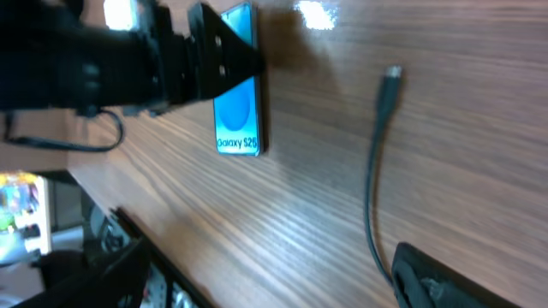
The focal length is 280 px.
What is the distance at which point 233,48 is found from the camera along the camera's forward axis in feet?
0.72

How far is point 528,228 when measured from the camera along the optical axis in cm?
14.9

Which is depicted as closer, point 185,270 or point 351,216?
point 351,216

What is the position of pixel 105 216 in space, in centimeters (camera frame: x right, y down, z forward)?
(-37.6, 14.5, 62.6)

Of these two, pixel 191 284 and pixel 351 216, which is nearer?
pixel 351 216

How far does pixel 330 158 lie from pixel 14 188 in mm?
2164

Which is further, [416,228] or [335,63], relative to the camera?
[335,63]

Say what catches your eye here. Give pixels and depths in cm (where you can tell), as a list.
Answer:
- thin black cable [374, 172]
- brown wood-grain table [479, 172]: 16.1 cm

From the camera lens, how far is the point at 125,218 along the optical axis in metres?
0.53

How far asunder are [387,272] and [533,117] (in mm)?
133

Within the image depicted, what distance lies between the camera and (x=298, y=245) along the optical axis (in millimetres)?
259

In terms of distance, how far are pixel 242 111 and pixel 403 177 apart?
155 mm

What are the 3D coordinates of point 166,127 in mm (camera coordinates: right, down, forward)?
(-150, -36, 398)

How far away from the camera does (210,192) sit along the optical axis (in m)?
0.34

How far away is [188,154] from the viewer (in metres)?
0.37

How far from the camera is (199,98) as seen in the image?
0.628 feet

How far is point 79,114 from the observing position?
0.19m

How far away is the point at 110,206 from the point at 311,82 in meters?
0.56
